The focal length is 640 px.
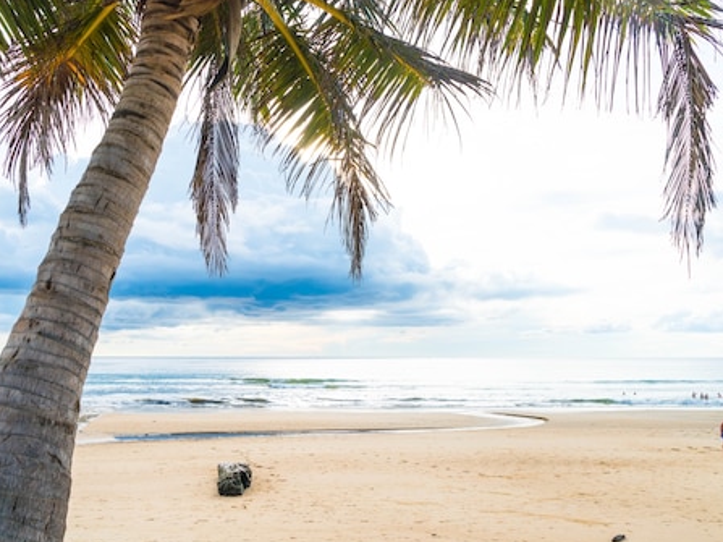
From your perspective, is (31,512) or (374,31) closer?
(31,512)

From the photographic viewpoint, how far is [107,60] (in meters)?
5.57

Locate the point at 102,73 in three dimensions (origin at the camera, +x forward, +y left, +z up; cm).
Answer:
(566, 232, 176)

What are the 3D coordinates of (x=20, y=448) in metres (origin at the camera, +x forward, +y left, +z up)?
(2.27, 1.23, -0.64)

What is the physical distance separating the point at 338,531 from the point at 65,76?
18.1 ft

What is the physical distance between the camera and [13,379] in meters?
2.38

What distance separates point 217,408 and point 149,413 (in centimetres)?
444

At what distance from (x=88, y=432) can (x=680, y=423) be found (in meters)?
22.1

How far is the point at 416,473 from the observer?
1184 centimetres

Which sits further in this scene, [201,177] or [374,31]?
[201,177]

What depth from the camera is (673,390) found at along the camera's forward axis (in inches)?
2187

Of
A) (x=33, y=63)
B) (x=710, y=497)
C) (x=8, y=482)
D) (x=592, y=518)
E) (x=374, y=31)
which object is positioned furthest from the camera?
(x=710, y=497)

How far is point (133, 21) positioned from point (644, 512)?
846cm

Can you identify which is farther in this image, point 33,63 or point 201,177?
point 201,177

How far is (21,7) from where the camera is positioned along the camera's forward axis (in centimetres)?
434

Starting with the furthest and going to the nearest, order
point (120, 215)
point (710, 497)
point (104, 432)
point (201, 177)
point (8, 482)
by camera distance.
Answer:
point (104, 432) → point (710, 497) → point (201, 177) → point (120, 215) → point (8, 482)

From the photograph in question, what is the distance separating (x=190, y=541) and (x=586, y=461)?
1002 cm

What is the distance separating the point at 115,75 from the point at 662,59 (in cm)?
447

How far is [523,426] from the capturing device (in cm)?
2410

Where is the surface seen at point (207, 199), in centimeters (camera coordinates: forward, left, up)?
(698, 169, 78)

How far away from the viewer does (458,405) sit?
3755 cm

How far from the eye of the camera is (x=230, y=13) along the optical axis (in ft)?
11.2

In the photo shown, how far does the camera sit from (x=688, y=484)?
1108 centimetres
